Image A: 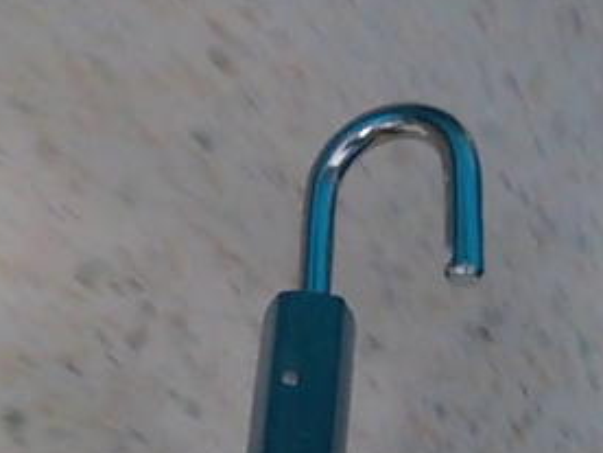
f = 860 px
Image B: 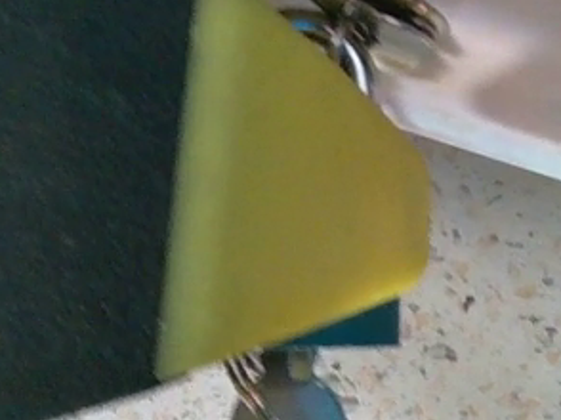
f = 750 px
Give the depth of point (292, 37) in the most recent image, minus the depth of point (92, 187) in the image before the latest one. -4.1 inches
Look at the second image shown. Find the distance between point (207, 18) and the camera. roughly 2.5 inches
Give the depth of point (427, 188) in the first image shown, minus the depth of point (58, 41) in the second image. 5.3 inches
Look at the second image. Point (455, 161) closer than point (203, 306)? no
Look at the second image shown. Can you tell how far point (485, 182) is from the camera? roughly 6.6 inches
